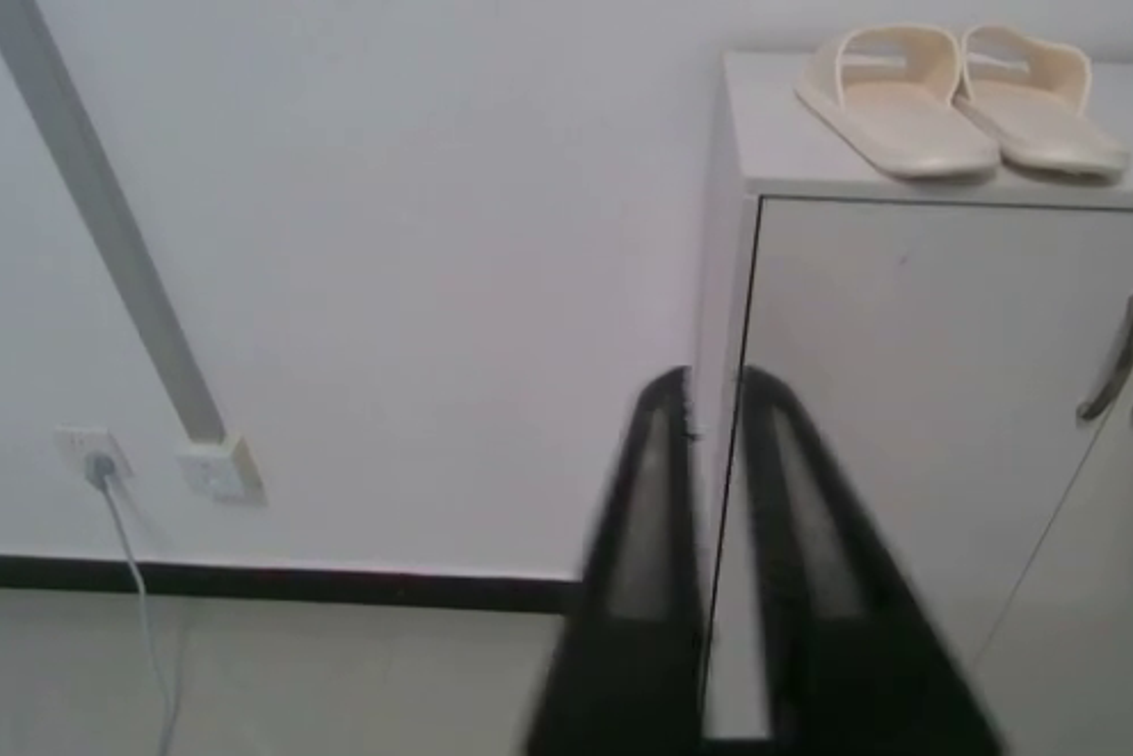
Grasp planning: width of the white wall socket at pixel (215,464), in metres? Reply in plain English.
=> I'd say 0.073 metres.
closer to camera: the white wall socket at pixel (215,464) or the grey strip at pixel (69,156)? Reply in plain English.
=> The grey strip is nearer.
